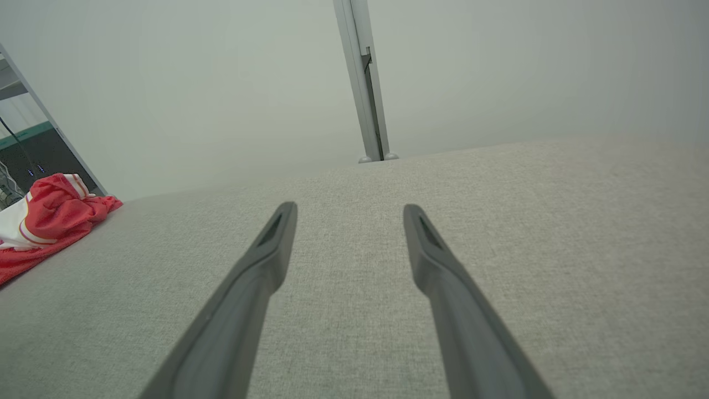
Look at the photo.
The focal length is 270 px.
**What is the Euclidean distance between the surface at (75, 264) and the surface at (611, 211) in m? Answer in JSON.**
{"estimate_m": 0.625}

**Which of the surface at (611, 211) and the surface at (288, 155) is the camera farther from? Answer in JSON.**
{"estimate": "surface at (288, 155)"}

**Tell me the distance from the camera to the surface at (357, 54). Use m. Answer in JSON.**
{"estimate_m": 0.610}

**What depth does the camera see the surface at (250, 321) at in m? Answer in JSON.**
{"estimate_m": 0.066}

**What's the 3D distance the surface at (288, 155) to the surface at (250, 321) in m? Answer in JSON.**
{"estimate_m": 0.740}

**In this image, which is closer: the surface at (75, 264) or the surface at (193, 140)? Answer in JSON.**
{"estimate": "surface at (75, 264)"}

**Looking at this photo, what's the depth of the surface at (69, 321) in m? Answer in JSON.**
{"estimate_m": 0.257}

